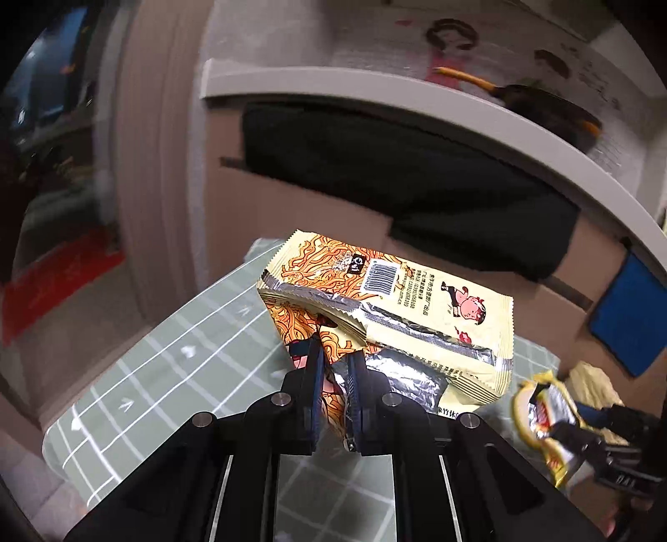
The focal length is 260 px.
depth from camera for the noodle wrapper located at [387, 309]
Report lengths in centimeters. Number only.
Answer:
14.1
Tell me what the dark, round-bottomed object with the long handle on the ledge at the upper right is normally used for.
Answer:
It looks like a pan, which is normally used for cooking food.
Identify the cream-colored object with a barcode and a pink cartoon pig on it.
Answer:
It is a food package.
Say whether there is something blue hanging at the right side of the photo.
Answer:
Yes, there is.
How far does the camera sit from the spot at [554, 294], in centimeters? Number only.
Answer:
33.9
